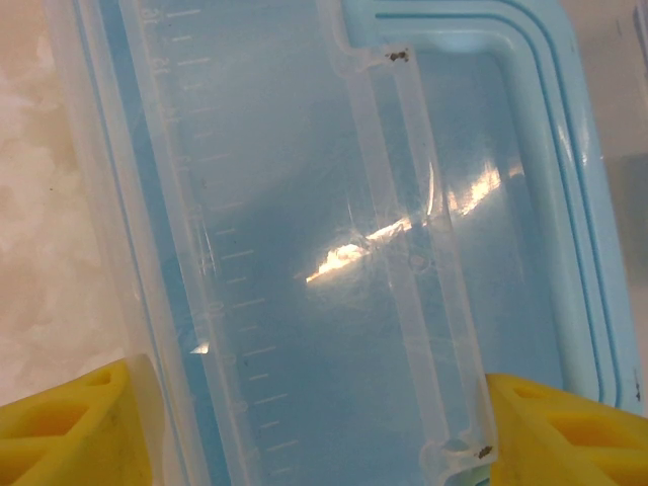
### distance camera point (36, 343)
Approx. 7.4in

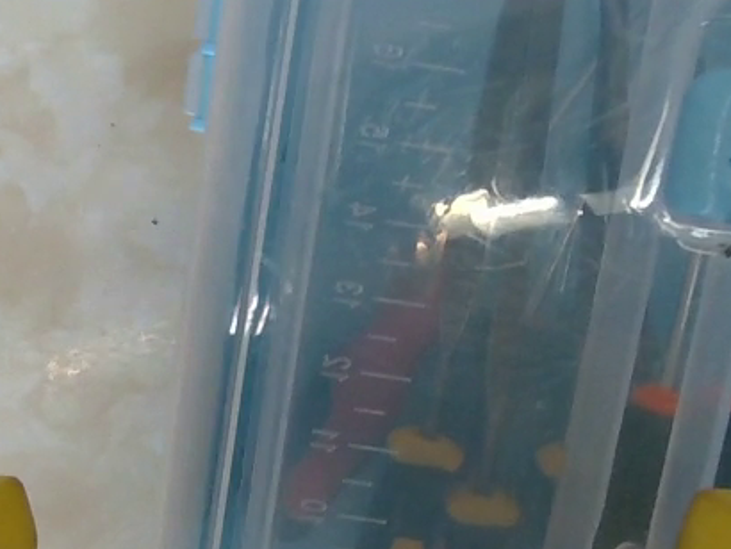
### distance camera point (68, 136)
Approx. 8.3in

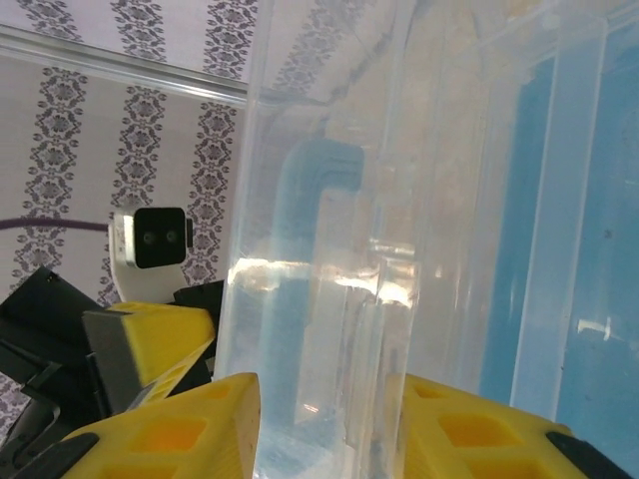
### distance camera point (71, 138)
Approx. 27.3in

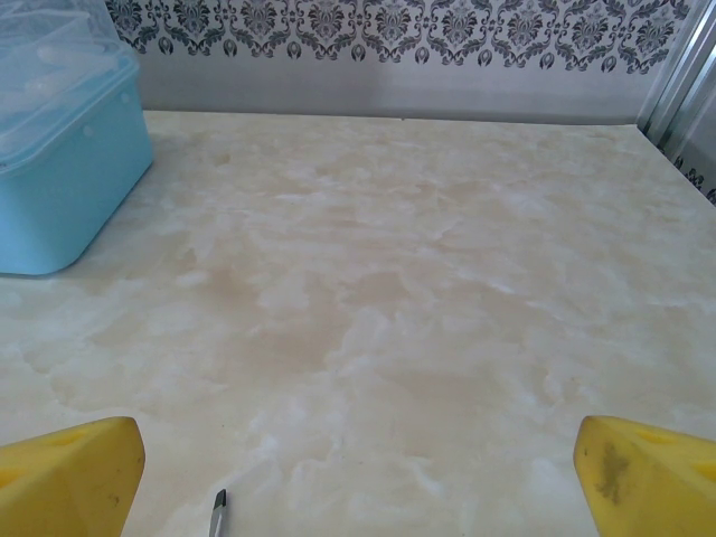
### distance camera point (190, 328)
Approx. 8.8in

